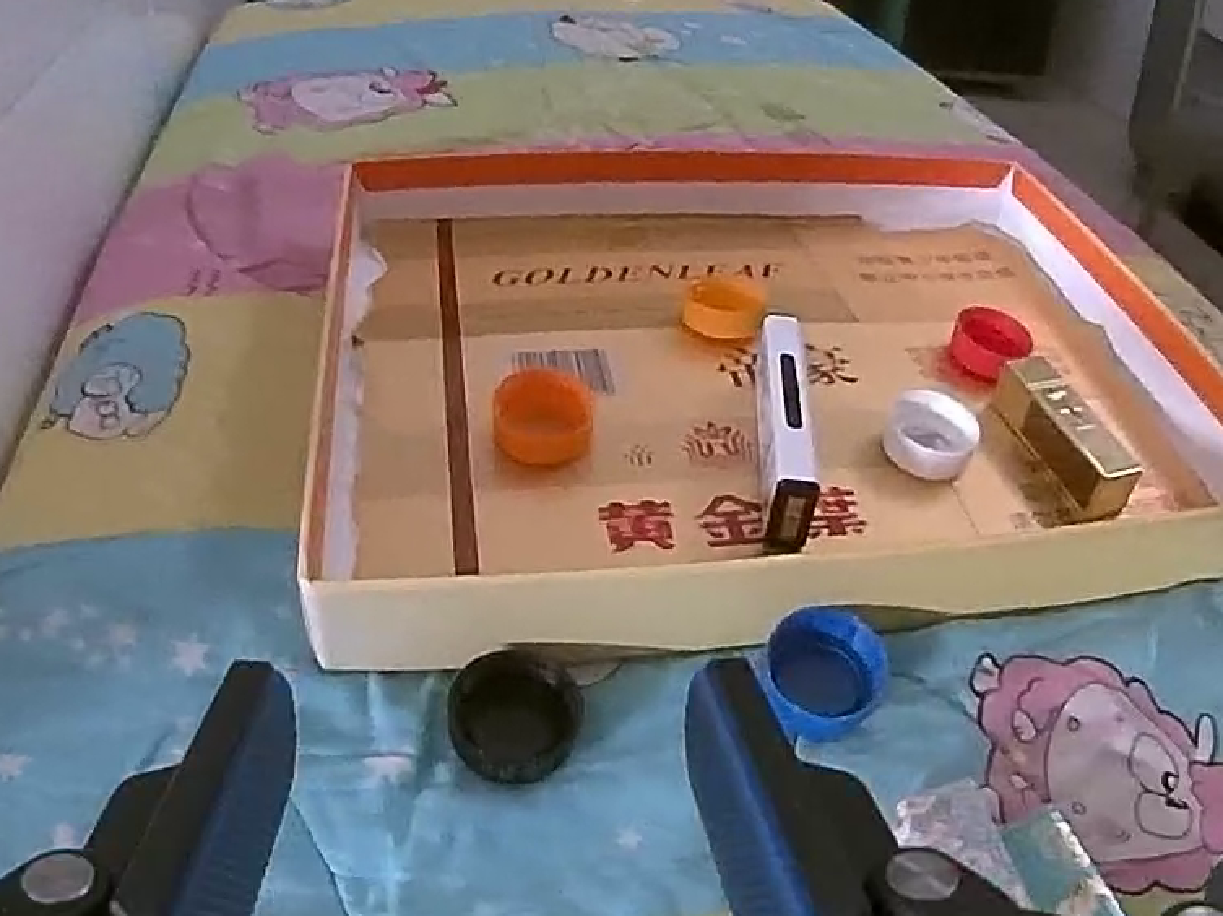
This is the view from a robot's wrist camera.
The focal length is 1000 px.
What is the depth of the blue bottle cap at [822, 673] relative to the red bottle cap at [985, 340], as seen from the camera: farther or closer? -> closer
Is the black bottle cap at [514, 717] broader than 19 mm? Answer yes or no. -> Yes
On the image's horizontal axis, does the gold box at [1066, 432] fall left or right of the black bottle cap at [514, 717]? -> right
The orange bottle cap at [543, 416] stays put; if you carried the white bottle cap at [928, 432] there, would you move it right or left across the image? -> left
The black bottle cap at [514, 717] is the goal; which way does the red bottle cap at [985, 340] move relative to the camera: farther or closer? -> closer
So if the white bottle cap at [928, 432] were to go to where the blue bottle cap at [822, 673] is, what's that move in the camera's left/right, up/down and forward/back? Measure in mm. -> left 59 / down 57 / back 71
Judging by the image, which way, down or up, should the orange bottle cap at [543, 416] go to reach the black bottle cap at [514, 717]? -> down
